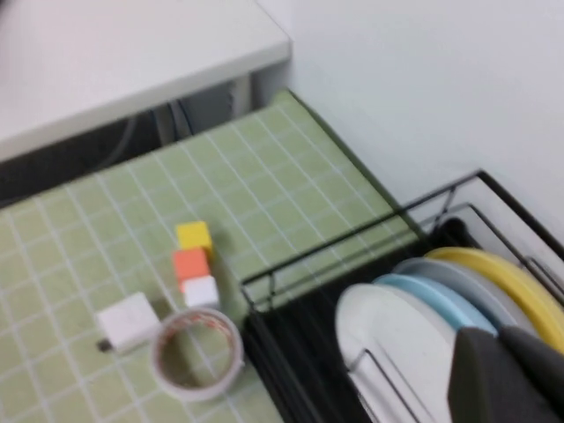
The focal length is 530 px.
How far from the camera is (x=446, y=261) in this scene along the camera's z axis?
18.19 inches

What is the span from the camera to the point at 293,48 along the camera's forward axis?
0.825 metres

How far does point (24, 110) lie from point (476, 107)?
1.910ft

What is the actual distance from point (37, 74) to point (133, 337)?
1.465ft

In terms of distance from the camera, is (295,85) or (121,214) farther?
(295,85)

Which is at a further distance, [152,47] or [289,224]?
[152,47]

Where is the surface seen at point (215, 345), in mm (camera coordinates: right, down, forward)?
(-69, 132, 575)

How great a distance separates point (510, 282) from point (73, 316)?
44.7cm

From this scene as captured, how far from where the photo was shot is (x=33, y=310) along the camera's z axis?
0.599 meters

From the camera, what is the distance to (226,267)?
24.81 inches

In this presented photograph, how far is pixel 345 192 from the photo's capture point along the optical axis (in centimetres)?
69.1

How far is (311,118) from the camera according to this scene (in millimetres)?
766

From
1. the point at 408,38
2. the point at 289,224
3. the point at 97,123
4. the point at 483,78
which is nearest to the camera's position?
the point at 483,78

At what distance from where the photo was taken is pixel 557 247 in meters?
0.484

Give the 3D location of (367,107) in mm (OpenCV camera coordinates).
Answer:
(112, -150, 691)

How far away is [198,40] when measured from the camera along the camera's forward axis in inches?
32.38

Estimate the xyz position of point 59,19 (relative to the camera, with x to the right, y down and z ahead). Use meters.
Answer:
(-0.346, -0.319, 0.845)

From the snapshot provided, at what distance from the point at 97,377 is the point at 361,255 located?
0.321 meters

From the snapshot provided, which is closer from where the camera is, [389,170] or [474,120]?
[474,120]

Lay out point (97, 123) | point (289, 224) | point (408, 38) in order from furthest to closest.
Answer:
point (97, 123) > point (289, 224) > point (408, 38)

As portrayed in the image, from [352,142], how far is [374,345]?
0.349 metres

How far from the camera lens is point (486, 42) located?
0.477m

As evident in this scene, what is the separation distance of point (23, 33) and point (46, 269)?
1.361 ft
